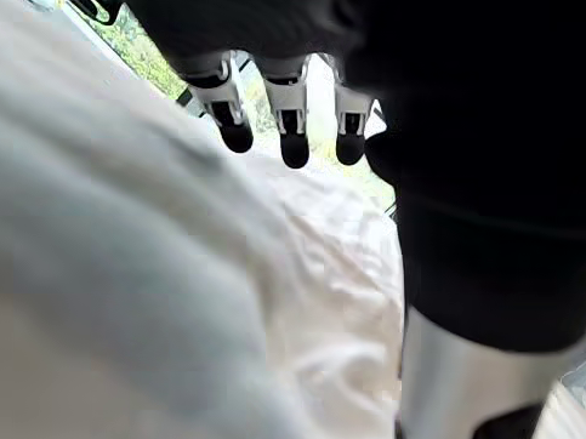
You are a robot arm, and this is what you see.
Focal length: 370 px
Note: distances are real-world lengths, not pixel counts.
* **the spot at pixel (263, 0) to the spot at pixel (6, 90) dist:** 8 centimeters.
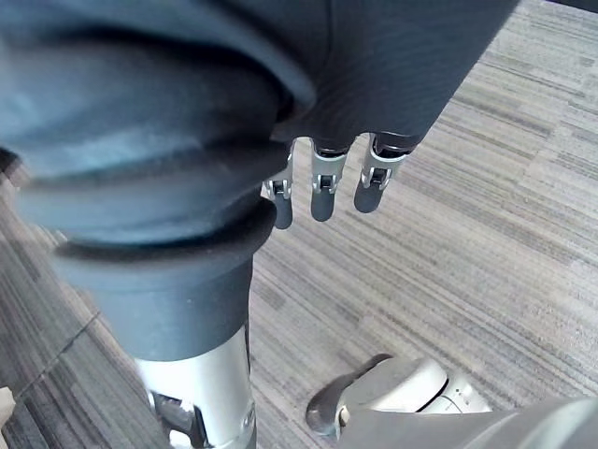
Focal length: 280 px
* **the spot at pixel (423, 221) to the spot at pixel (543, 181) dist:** 23 centimeters.
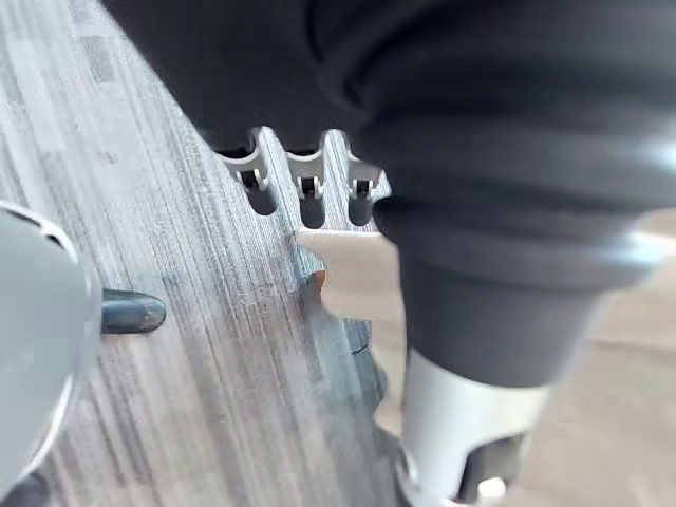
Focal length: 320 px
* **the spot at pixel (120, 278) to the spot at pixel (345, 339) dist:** 41 centimeters.
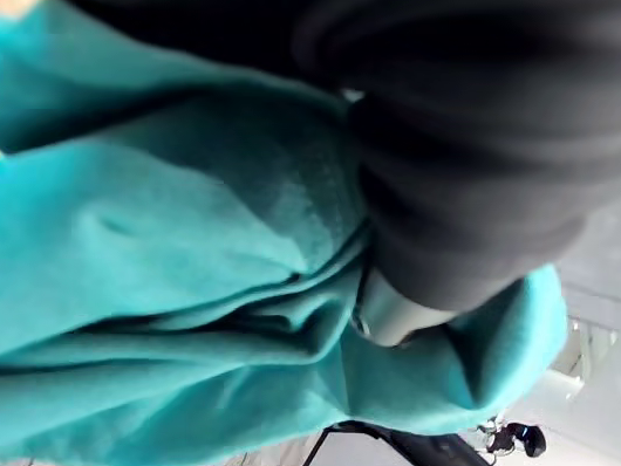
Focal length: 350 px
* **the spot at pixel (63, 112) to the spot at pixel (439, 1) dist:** 7 centimeters.
